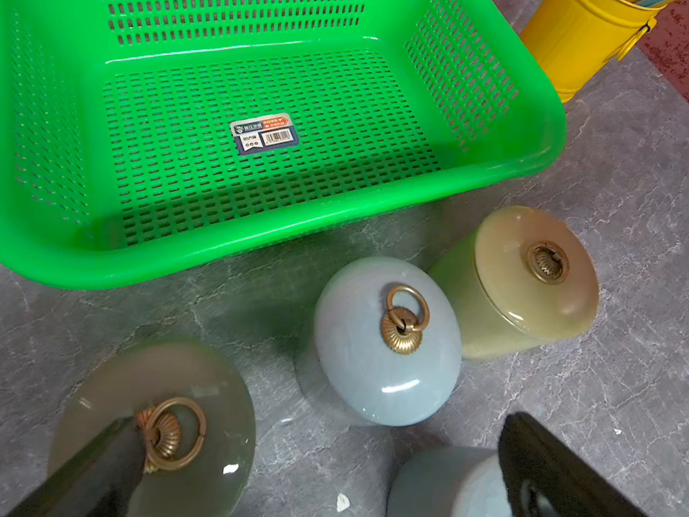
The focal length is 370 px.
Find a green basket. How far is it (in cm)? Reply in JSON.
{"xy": [146, 31], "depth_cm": 32.7}
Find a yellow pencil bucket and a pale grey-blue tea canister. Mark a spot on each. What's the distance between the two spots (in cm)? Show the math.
Yellow pencil bucket: pixel (586, 26), depth: about 36.4 cm
Pale grey-blue tea canister: pixel (379, 359), depth: about 17.8 cm
Gap in the image plane: about 33.3 cm
Depth gap = 36.4 - 17.8 = 18.6 cm
Distance = sqrt(gap in the image plane^2 + depth gap^2) = sqrt(33.3^2 + 18.6^2) = 38.1 cm
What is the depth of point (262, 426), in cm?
23.9
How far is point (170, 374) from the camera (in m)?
0.16
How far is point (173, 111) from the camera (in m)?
0.33
